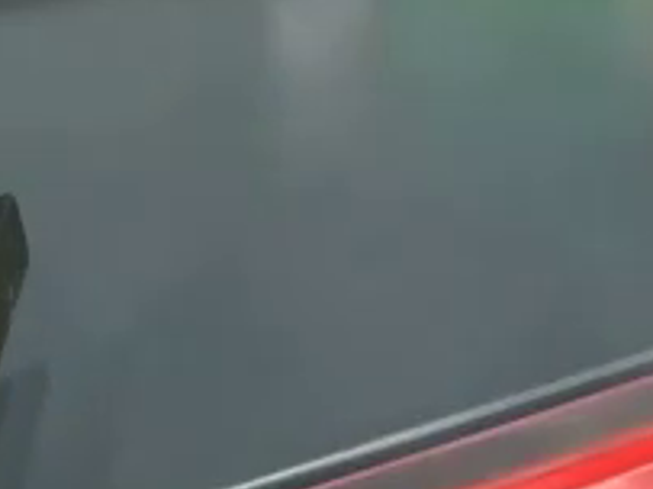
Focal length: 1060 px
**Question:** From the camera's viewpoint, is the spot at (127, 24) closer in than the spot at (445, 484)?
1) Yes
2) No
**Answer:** 2

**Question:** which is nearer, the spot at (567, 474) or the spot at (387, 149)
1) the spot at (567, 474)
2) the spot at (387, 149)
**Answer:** 1

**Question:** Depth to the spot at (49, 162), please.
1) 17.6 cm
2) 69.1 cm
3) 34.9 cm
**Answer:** 1

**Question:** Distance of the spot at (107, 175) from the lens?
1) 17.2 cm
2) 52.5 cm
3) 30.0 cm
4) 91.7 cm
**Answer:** 1

